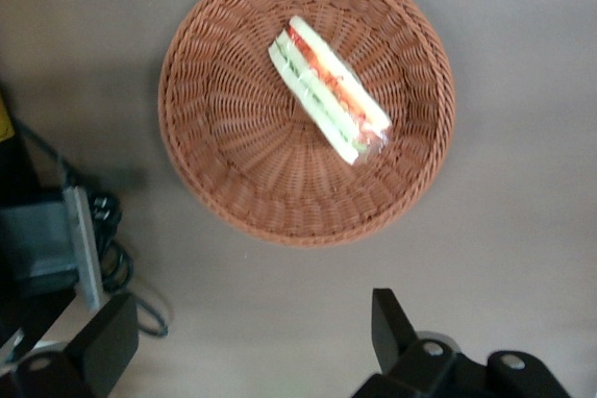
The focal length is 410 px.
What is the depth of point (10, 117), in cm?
46.4
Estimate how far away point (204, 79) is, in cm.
42.8
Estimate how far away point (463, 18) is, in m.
0.415
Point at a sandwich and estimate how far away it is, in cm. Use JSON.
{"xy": [329, 90], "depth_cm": 34.9}
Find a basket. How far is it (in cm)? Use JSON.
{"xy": [225, 149], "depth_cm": 45.8}
